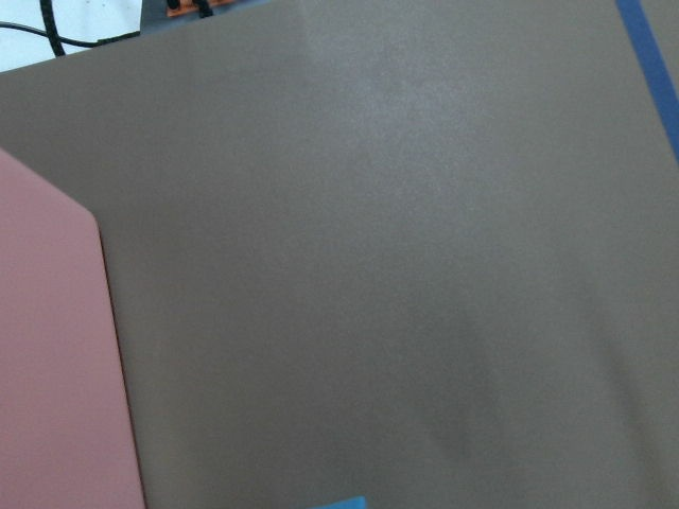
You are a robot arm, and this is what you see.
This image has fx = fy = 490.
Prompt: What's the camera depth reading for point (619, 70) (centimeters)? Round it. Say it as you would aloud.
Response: twenty-one centimetres

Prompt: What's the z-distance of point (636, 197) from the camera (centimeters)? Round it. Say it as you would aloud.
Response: twenty centimetres

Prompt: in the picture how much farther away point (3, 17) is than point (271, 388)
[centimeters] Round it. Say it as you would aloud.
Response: seventeen centimetres

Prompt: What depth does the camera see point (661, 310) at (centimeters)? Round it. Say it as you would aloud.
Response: nineteen centimetres

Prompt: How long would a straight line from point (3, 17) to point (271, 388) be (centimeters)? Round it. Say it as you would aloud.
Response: thirty-six centimetres

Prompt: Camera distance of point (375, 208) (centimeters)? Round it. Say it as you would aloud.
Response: twenty centimetres

